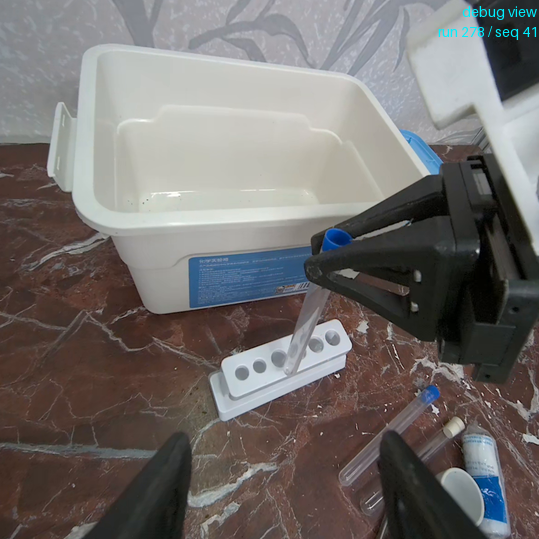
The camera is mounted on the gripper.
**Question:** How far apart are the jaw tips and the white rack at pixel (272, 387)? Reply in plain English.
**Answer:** Close to 9.5 in.

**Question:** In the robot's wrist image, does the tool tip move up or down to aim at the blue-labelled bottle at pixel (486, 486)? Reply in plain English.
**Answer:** Shift down.

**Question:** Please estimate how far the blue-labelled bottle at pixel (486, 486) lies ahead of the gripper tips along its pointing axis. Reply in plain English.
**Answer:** 5.0 in.

